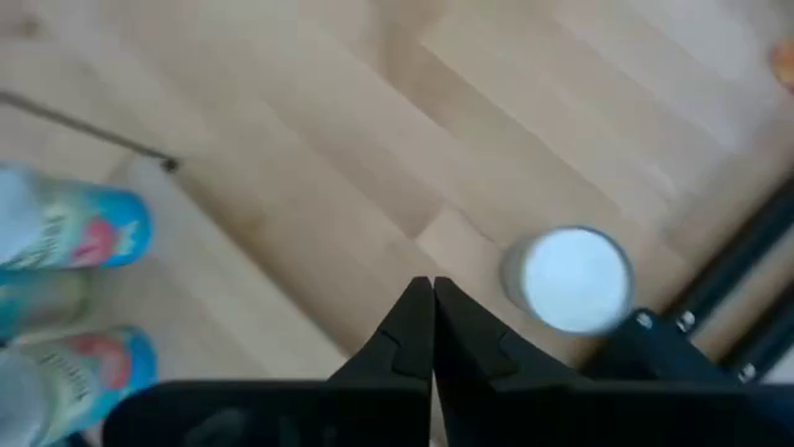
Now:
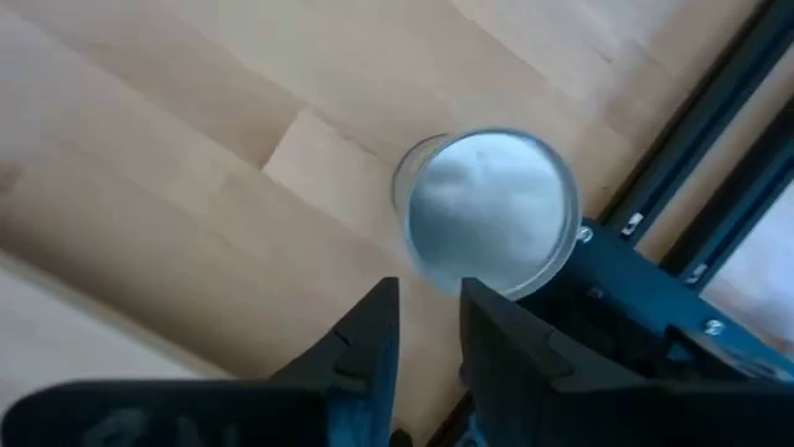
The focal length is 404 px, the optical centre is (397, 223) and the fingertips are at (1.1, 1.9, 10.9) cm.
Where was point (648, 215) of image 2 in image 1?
[701, 318]
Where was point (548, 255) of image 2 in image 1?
[609, 318]
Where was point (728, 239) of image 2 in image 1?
[773, 350]
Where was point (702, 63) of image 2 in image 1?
[741, 212]
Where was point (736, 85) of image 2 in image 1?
[768, 230]
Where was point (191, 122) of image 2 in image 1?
[374, 203]
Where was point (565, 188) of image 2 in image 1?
[626, 274]
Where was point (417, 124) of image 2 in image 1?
[524, 227]
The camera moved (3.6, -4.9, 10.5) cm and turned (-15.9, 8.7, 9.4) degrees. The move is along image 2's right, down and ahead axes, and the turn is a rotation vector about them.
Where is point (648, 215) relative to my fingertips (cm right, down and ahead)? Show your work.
In image 1: (701, 318)
Lens distortion: small
Without the rotation = (701, 318) rotated by (15.9, -8.7, -9.4) degrees = (613, 160)
Parallax in y = 160 − 215 = -55 px
Pixels from centre = 160 − 223 = -63 px
Depth = (focal length × move down − pixels from centre × move ahead) / parallax = (404 × (-4.9) − (-63) × 10.5) / (-55) = (-1979.6 − (-661.5)) / (-55) = -1318.1 / (-55) = 24.0 cm
Right of the camera = (x − centre x) × depth / focal length = (648 − 397) × 24.0 / 404 = 14.9 cm
Down from the camera = (y − centre y) × depth / focal length = (215 − 223) × 24.0 / 404 = -0.5 cm
From the fingertips = (right, down, depth) − fingertips = (14.9, -0.5, 24.0) − (1.1, 1.9, 10.9) = (13.8, -2.4, 13.1) cm
Would the fingertips close on that exact spot? no
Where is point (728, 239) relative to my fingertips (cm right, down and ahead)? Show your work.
In image 1: (773, 350)
Lens distortion: small
Without the rotation = (773, 350) rotated by (15.9, -8.7, -9.4) degrees = (669, 178)
Parallax in y = 178 − 239 = -61 px
Pixels from centre = 178 − 223 = -45 px
Depth = (focal length × move down − pixels from centre × move ahead) / parallax = (404 × (-4.9) − (-45) × 10.5) / (-61) = (-1979.6 − (-472.5)) / (-61) = -1507.1 / (-61) = 24.7 cm
Right of the camera ≈ 20.5 cm
Down from the camera ≈ 1.0 cm
From the fingertips = (right, down, depth) − fingertips = (20.5, 1.0, 24.7) − (1.1, 1.9, 10.9) = (19.4, -0.9, 13.8) cm
Would the fingertips close on that exact spot? no
